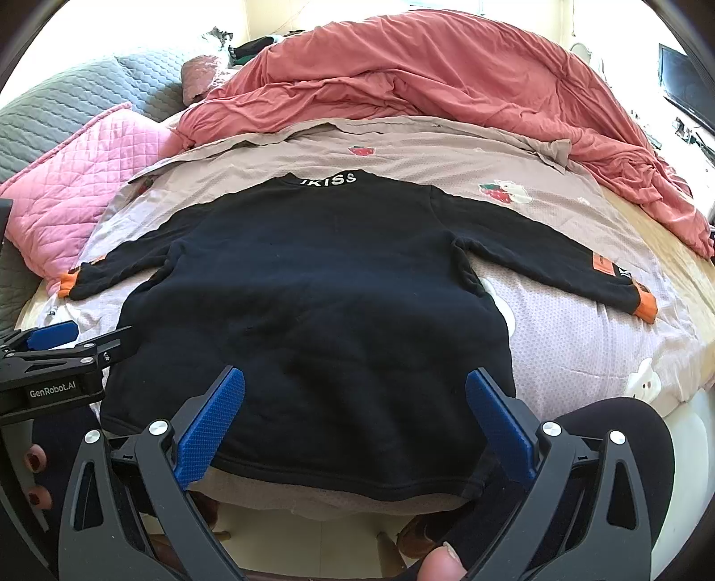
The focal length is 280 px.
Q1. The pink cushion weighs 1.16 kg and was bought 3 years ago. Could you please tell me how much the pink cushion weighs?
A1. 1.16 kg

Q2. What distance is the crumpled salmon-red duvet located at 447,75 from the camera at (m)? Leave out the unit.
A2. 0.553

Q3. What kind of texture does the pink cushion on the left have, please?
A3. Quilted stitching

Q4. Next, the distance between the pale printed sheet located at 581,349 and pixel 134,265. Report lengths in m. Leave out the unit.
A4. 0.596

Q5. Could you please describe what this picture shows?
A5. A black long-sleeved top with orange cuffs lies spread out on a bed with a pale printed sheet and a bunched-up salmon-red duvet, with blue-padded gripper jaws in the foreground.

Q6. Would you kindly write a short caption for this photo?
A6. A black sweatshirt laid flat on a bed in front of a gripper.

